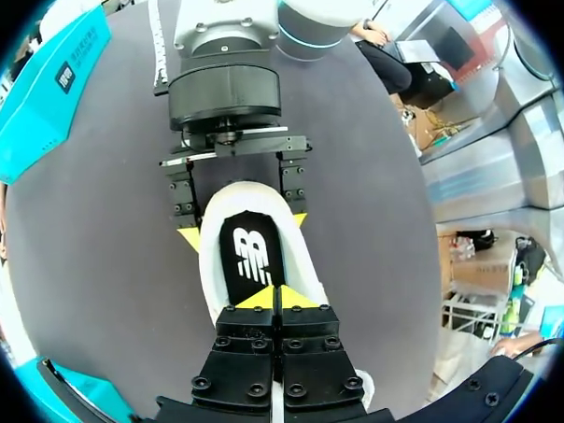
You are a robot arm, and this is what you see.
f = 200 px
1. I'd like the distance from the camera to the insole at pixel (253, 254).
7.1 inches.
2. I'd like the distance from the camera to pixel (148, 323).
6.8 inches.
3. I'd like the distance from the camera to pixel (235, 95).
3.1 inches.
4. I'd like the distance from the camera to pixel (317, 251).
9.4 inches.
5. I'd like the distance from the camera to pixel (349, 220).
10.1 inches.
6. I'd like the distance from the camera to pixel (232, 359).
2.2 inches.
